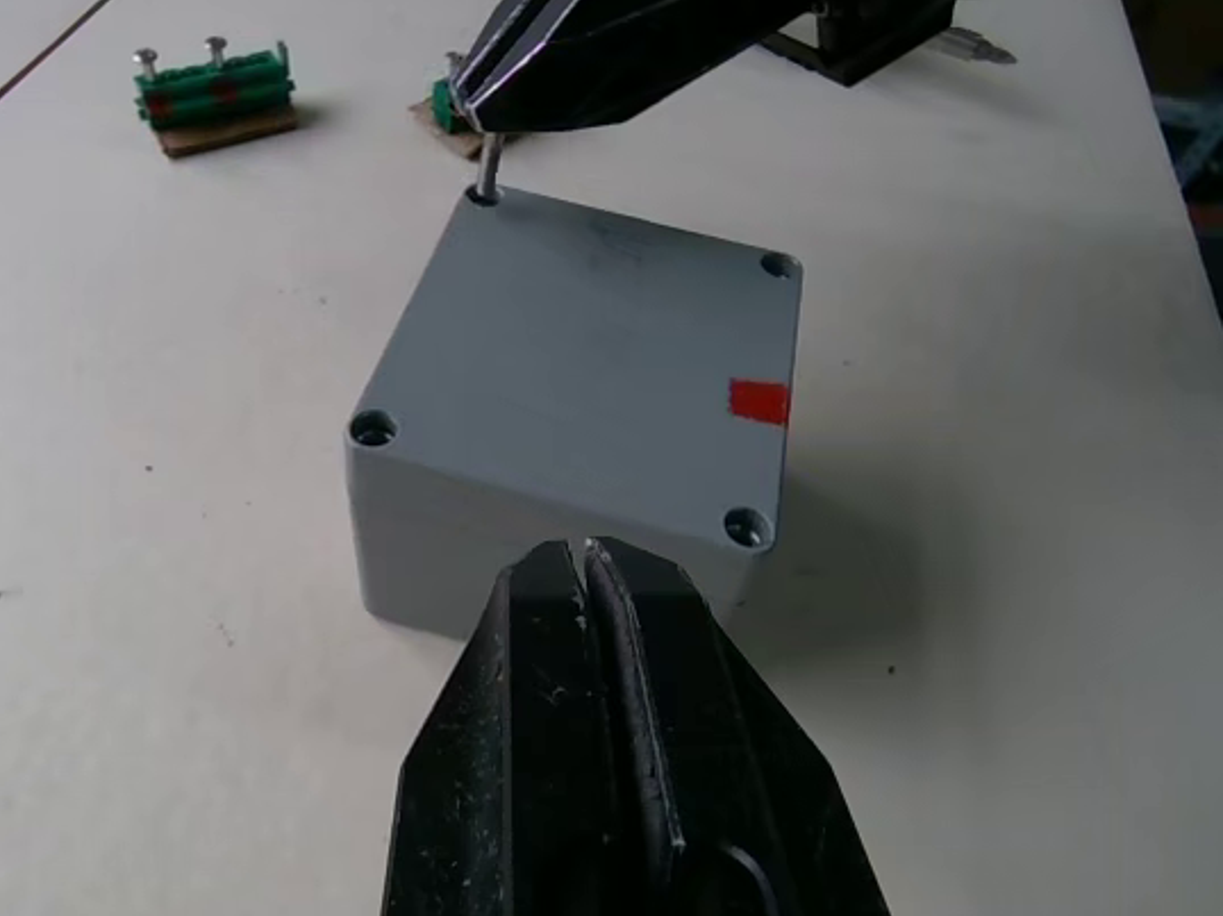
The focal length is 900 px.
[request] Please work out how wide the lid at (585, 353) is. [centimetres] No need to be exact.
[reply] 7 cm
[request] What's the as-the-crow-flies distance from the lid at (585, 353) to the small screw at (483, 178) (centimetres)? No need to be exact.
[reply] 5 cm
